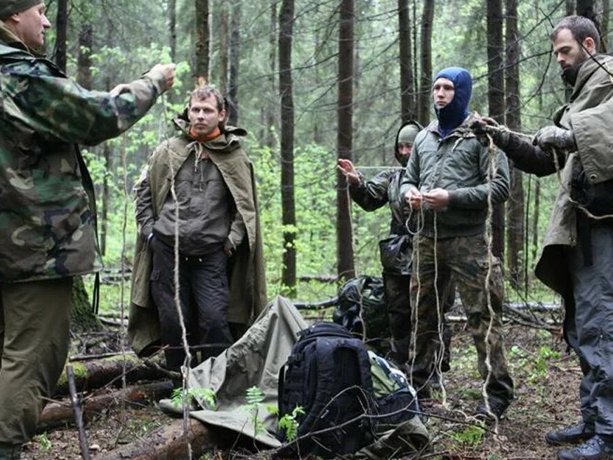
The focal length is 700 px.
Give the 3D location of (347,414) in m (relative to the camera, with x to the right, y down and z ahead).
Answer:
(0.24, 1.07, 4.12)

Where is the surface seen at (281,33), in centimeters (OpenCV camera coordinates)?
(-48, -374, 1333)

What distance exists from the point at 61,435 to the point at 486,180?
321 centimetres

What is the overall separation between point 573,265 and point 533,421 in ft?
4.37

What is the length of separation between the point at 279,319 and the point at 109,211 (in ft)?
80.1

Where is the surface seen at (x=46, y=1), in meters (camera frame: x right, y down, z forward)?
(-3.76, -3.31, 10.07)

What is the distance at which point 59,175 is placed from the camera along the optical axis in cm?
341

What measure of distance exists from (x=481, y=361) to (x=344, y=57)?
786 cm

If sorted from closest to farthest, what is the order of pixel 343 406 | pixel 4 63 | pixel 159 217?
pixel 4 63 → pixel 343 406 → pixel 159 217

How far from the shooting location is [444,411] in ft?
15.9

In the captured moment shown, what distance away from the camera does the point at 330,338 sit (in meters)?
4.26

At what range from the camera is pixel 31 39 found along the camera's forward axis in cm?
358

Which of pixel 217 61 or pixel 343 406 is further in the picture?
pixel 217 61

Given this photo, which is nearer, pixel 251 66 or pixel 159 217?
pixel 159 217

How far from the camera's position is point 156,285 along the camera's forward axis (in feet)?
17.6

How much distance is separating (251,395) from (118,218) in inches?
813

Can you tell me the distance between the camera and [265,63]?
68.7 ft

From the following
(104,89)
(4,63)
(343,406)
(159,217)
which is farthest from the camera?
(104,89)

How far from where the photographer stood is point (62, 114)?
3.24 meters

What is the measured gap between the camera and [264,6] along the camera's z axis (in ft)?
48.0

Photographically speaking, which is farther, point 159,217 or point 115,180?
point 115,180

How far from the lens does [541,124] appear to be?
15.2 metres

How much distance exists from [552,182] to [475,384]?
16.6 m
